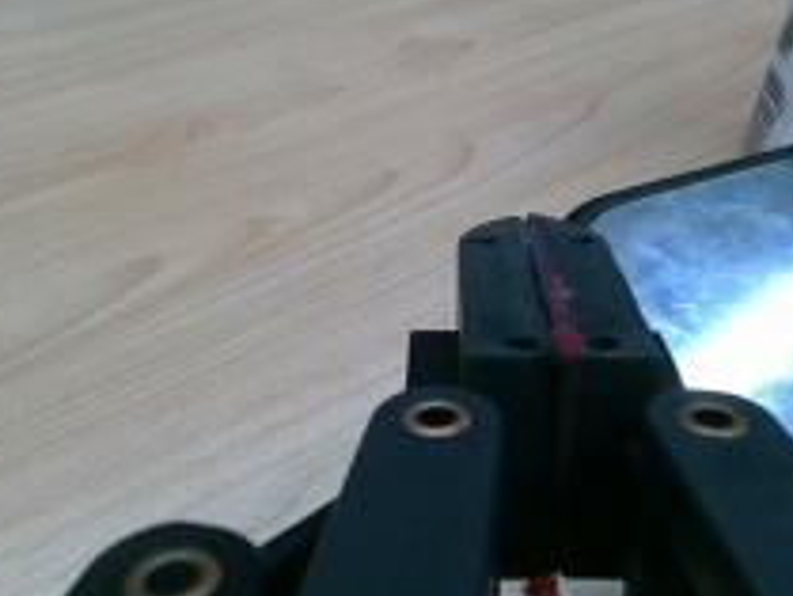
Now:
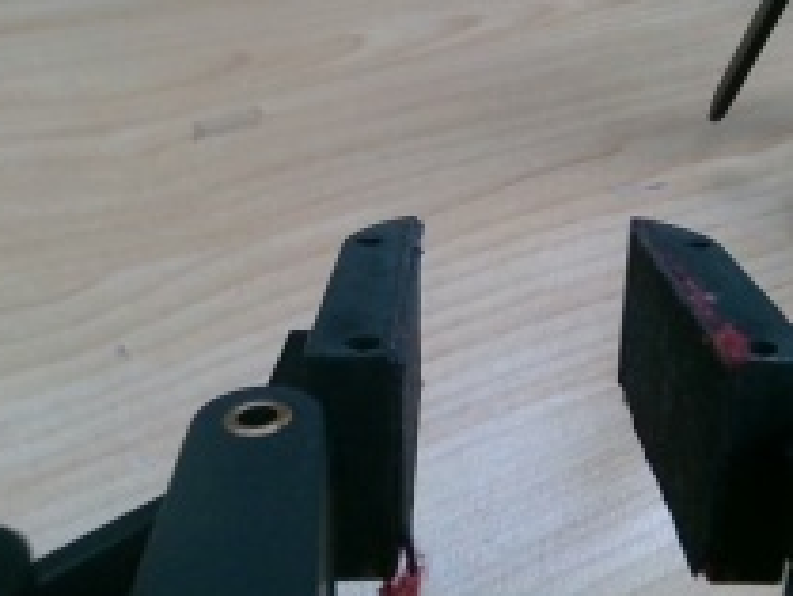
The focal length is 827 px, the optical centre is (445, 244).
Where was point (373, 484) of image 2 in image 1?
on the gripper
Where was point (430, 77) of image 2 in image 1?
[64, 391]
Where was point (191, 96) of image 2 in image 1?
out of view
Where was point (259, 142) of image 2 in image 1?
out of view
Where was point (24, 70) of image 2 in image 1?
out of view
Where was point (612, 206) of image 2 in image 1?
out of view
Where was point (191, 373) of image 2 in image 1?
out of view
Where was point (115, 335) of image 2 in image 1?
out of view
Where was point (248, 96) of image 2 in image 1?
out of view
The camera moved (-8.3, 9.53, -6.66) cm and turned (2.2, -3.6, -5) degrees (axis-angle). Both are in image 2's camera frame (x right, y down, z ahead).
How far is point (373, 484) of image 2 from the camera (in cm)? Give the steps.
Same point in image 1: it moves with the camera, so can't triangulate
Estimated depth ≈ 7.8 cm
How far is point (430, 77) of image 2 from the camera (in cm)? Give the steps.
Same point in image 1: (64, 391)
Lens distortion: small
Without the rotation = (64, 391) rotated by (-2.2, 3.6, 5) degrees = (111, 389)
Disparity in x = 111 − 430 = -319 px
Pixels from centre = 111 − 445 = -334 px
Depth = (focal length × move right − pixels from centre × move ahead) / disparity = (827 × (-8.3) − (-334) × (-6.66)) / (-319) = (-6864.1 − 2224.44) / (-319) = -9088.54 / (-319) = 28.5 cm
